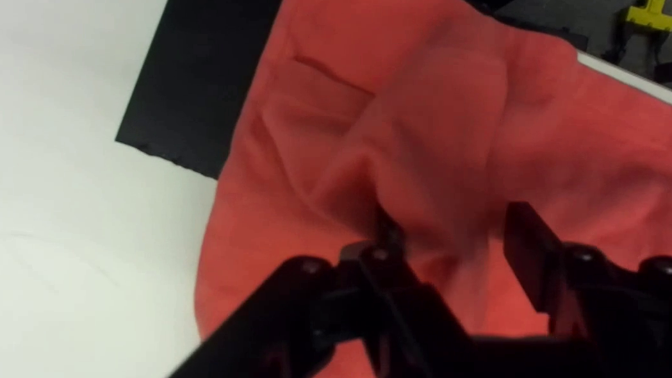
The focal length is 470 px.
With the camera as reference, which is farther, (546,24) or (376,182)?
(546,24)

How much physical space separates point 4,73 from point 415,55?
16.0cm

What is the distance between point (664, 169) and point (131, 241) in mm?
224

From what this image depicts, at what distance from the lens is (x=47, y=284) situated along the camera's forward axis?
0.667 ft

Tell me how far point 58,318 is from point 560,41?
23.7 cm

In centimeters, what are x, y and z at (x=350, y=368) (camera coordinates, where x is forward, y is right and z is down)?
(18.7, 0.6, 7.0)

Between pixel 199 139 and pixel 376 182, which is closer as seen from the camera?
pixel 376 182

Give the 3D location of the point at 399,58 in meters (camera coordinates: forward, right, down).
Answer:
(0.177, 0.024, -0.050)

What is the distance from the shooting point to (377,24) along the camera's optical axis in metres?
0.179

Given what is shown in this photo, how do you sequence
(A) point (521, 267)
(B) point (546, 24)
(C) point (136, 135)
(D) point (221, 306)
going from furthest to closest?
1. (B) point (546, 24)
2. (C) point (136, 135)
3. (D) point (221, 306)
4. (A) point (521, 267)

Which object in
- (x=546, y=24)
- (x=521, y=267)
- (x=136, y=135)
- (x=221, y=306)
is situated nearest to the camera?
(x=521, y=267)

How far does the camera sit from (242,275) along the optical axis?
0.170 m

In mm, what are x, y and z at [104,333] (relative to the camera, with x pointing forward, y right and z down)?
(207, -98, 61)

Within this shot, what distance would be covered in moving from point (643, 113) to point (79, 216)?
9.42 inches

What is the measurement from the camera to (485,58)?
0.526 feet

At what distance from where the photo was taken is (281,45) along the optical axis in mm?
180

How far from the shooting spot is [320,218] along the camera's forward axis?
0.531ft

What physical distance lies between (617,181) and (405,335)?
140mm

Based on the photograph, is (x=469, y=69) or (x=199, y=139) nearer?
(x=469, y=69)

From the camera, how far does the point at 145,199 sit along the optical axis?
0.199 metres

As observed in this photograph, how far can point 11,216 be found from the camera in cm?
19.9

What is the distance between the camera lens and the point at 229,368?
0.089 meters

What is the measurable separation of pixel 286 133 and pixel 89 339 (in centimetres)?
12.6
